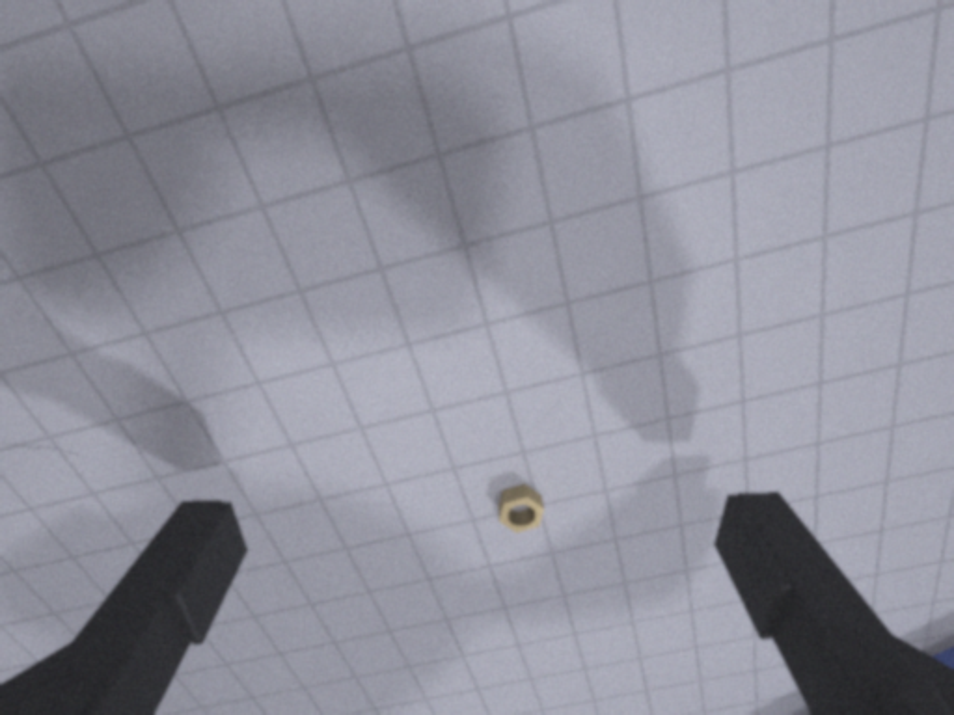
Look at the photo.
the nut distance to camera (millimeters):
125
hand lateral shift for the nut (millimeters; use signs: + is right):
10
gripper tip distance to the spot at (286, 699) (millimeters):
105
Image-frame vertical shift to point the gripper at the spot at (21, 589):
down
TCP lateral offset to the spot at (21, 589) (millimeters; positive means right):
-118
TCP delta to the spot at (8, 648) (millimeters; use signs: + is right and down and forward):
-130, 60, 10
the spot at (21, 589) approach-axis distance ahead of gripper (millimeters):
11
